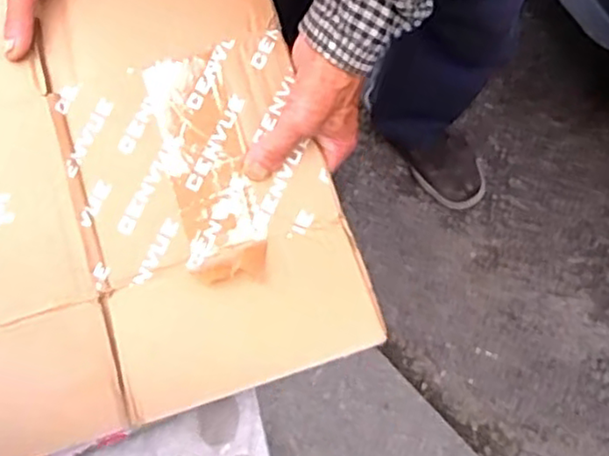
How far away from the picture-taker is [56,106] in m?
0.492

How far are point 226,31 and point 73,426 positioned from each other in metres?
0.314

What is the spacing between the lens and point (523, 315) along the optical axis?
3.379ft

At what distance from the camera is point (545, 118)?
3.728ft

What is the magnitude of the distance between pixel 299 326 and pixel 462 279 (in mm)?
593

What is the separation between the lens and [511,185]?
110.1 cm

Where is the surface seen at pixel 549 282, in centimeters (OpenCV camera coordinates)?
(36.4, 7.3, 104.5)

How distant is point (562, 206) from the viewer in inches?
42.60

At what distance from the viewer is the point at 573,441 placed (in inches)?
38.18

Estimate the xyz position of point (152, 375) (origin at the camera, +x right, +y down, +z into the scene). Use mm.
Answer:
(-111, 102, 492)

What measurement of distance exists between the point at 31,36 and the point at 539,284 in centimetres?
82.5

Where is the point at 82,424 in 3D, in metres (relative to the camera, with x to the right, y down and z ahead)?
(-0.159, 0.136, 0.486)

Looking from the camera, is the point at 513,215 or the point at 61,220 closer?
the point at 61,220

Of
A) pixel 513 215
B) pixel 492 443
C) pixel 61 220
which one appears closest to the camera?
pixel 61 220

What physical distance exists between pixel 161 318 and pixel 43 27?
0.247 metres

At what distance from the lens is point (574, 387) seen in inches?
39.13

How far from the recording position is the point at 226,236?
50.9cm

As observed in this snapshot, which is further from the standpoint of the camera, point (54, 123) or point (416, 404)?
point (416, 404)

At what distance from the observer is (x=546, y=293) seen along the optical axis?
3.415 feet

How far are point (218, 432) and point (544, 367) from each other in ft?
2.034

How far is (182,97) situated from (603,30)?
0.544 m

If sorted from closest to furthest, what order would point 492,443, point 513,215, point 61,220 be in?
point 61,220
point 492,443
point 513,215
